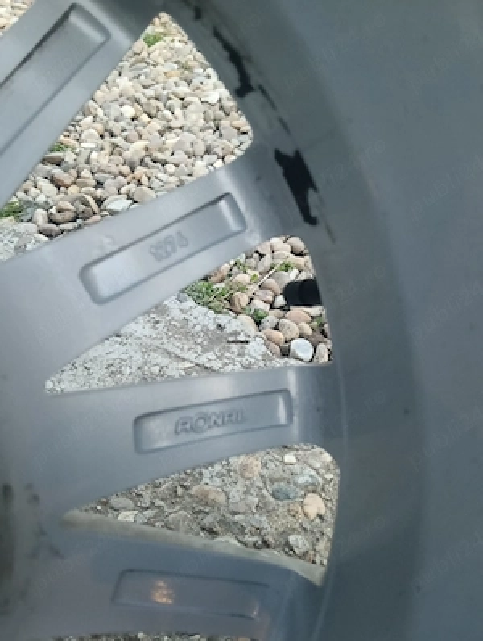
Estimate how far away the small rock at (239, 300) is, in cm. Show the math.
Opposite edges: (239, 291), (239, 313)
Actual size ≈ 2.6 cm
Size in pixels = 313 − 291 = 22 px
Focal length ≈ 500 px
Distance = focal length × actual size ÷ size in pixels = 500 × 2.6 ÷ 22 = 59.1 cm
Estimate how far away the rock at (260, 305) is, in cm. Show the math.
Opposite edges: (250, 302), (270, 307)
Actual size ≈ 2.4 cm
Size in pixels = √((270 − 250)² + (307 − 302)²) = 21 px
Distance = focal length × actual size ÷ size in pixels = 500 × 2.4 ÷ 21 = 57.1 cm
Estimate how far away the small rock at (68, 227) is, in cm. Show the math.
Opposite edges: (59, 228), (77, 226)
Actual size ≈ 2.9 cm
Size in pixels = √((77 − 59)² + (228 − 226)²) = 18 px
Distance = focal length × actual size ÷ size in pixels = 500 × 2.9 ÷ 18 = 80.6 cm
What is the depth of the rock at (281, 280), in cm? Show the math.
Opposite edges: (273, 273), (283, 289)
Actual size ≈ 2.1 cm
Size in pixels = √((283 − 273)² + (289 − 273)²) = 19 px
Distance = focal length × actual size ÷ size in pixels = 500 × 2.1 ÷ 19 = 55.3 cm
